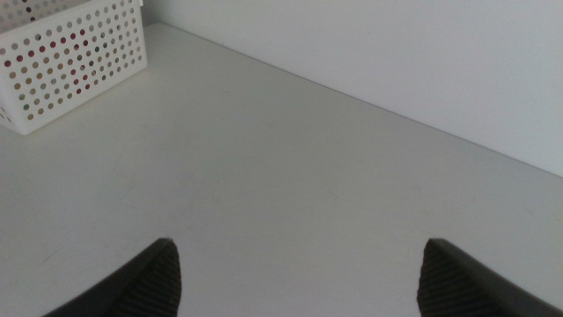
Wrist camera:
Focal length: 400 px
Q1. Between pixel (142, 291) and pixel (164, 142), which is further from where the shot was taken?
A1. pixel (164, 142)

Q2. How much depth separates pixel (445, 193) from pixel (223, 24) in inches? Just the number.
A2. 9.5

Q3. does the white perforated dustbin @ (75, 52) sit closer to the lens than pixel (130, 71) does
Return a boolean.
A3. True

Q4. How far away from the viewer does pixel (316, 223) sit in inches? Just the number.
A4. 18.0

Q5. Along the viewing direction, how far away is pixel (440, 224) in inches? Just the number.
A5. 18.1

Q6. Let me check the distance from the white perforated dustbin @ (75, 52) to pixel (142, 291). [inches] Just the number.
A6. 22.2

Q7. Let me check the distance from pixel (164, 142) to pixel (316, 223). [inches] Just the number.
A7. 9.7

